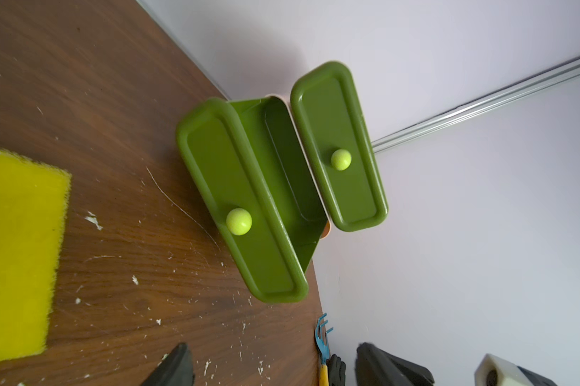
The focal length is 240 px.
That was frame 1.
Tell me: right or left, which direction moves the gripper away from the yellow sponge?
Right

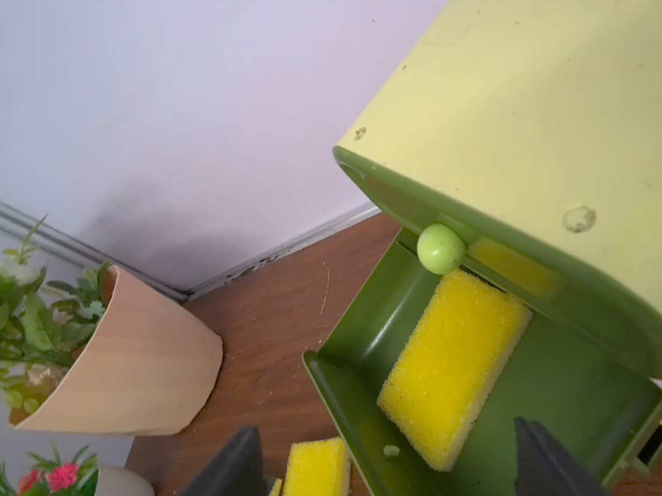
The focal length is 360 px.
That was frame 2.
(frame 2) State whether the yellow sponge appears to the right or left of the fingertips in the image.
Right

